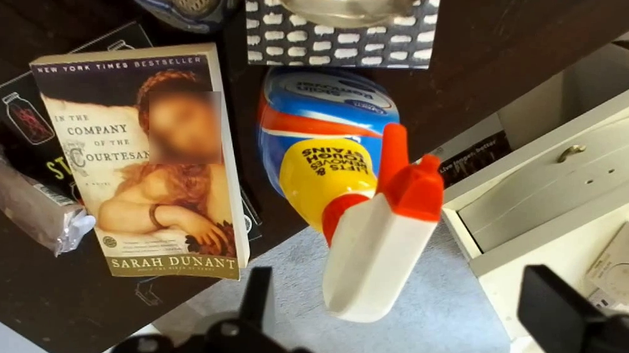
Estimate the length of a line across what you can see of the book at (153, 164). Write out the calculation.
Real size ≈ 13.5 cm
Opposite edges: (74, 178), (233, 151)
Size in the image = √((233 − 74)² + (178 − 151)²) = 161 px
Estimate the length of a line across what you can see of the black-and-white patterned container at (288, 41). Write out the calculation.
Real size ≈ 10.9 cm
Opposite edges: (247, 32), (434, 32)
Size in the image = 434 − 247 = 187 px
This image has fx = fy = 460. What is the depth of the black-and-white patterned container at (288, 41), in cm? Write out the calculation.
Depth = focal length × real size / size in the image = 460 × 10.9 / 187 = 26.8 cm
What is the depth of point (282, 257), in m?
1.593
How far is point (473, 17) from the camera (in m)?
0.389
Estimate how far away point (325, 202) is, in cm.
24.8
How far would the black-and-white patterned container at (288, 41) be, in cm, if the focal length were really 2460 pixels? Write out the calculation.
Depth = focal length × real size / size in the image = 2460 × 10.9 / 187 = 143.4 cm
